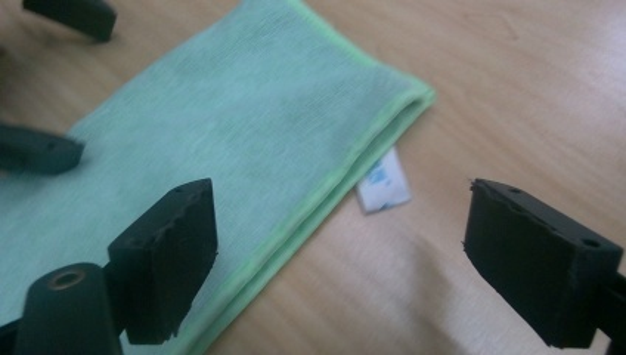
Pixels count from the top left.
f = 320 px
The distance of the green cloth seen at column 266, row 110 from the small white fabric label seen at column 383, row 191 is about 6.6cm.
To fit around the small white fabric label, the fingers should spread 2.1cm.
